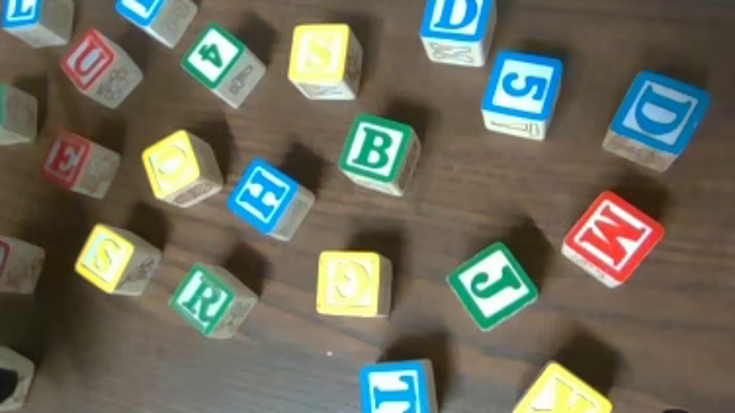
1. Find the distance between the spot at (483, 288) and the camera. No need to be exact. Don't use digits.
twenty-nine centimetres
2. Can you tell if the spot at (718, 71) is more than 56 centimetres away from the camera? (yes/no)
no
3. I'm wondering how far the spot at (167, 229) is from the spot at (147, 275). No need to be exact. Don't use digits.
three centimetres
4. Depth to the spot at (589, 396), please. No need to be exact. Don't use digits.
twenty-seven centimetres
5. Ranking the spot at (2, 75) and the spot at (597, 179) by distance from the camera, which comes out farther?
the spot at (2, 75)
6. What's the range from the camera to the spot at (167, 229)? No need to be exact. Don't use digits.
thirty-seven centimetres
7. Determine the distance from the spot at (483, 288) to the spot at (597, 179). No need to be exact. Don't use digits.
eight centimetres
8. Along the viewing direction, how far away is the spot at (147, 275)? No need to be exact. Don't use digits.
thirty-six centimetres
